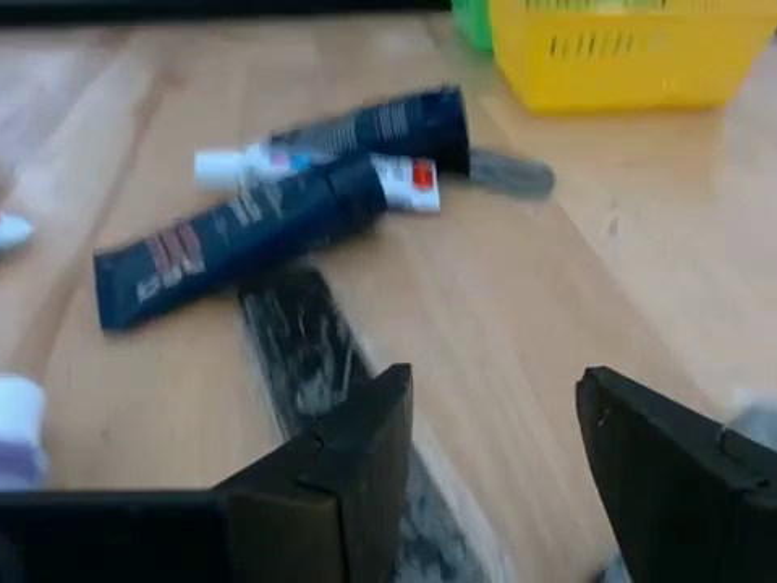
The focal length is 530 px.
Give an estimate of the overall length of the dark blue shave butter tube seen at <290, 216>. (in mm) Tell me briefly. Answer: Around 103 mm long.
